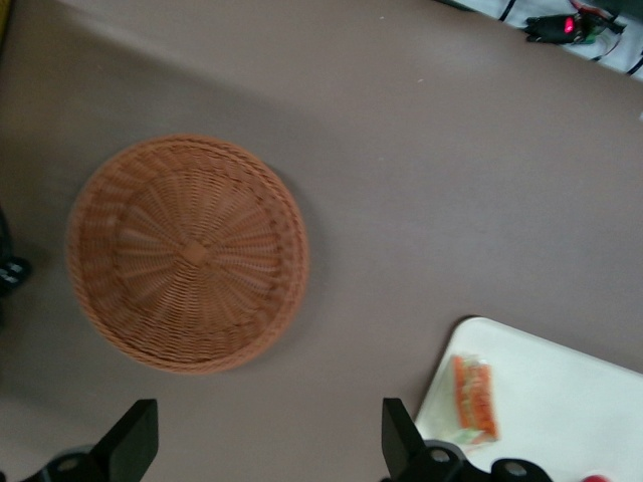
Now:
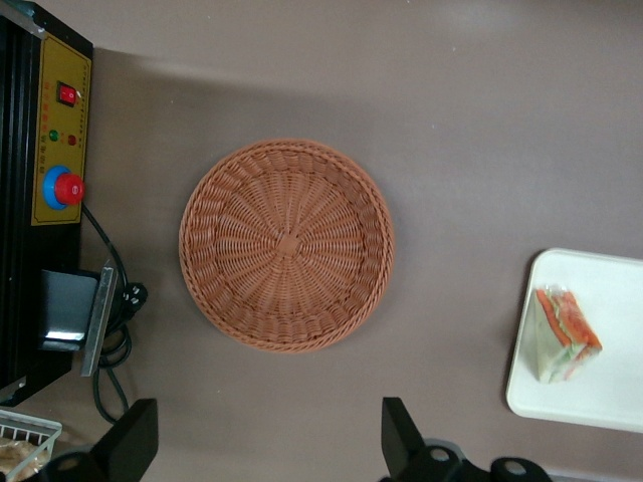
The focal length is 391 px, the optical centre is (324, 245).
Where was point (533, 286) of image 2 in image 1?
[453, 351]
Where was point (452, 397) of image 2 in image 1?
[343, 450]
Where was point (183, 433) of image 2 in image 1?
[41, 432]
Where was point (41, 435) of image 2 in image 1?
out of view
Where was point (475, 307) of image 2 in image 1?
[387, 361]
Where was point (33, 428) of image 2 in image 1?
out of view
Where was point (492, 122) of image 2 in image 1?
[445, 168]
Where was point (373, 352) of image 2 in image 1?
[267, 386]
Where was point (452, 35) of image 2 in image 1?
[421, 66]
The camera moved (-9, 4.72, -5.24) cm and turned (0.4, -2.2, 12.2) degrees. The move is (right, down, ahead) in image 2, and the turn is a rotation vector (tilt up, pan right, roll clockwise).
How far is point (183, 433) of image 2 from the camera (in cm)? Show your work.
Same point in image 1: (41, 432)
Lens distortion: small
With the camera's turn undone = (41, 432) rotated by (-0.4, 2.2, -12.2) degrees = (107, 484)
Parallax in x = 107 - 183 = -76 px
Pixels from centre = 107 - 324 = -217 px
Depth = (focal length × move right - pixels from centre × move ahead) / parallax = (391 × (-9) - (-217) × (-5.24)) / (-76) = (-3519 - 1137.08) / (-76) = -4656.08 / (-76) = 61.3 cm
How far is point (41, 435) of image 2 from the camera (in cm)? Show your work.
Same point in image 1: out of view, so can't triangulate
Depth by eye ≈ 59.2 cm
